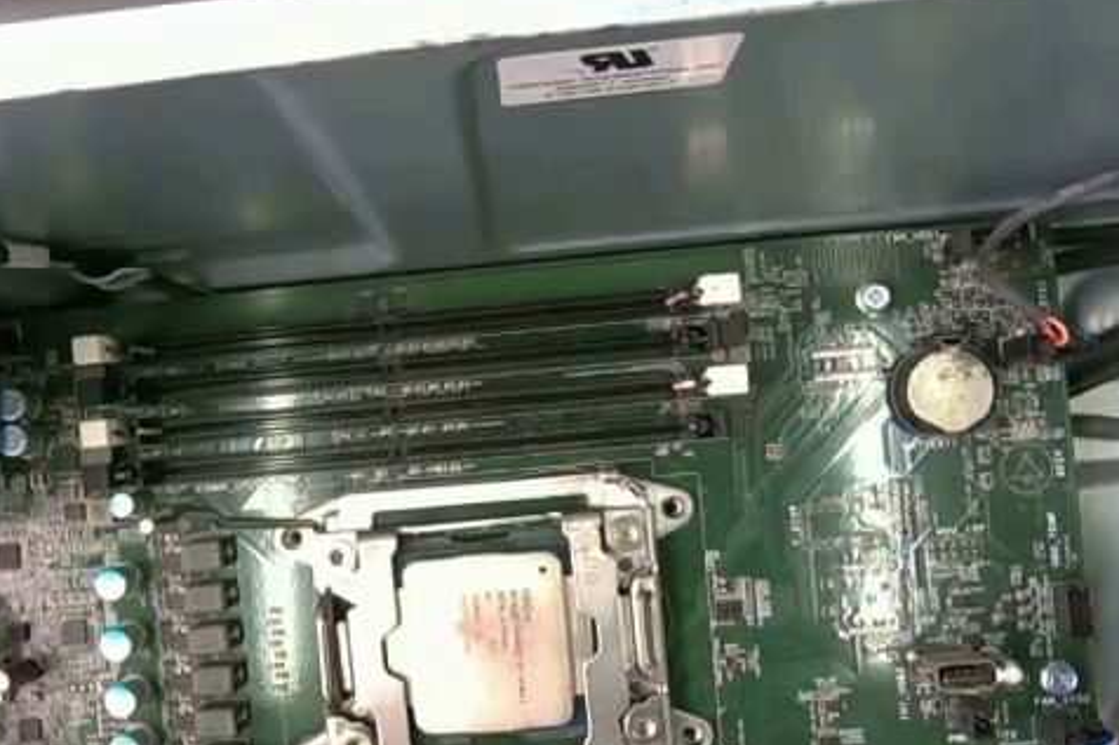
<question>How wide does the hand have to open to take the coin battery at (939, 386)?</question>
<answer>2.4 centimetres</answer>
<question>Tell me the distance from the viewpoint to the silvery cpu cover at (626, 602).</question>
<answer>22.1 centimetres</answer>
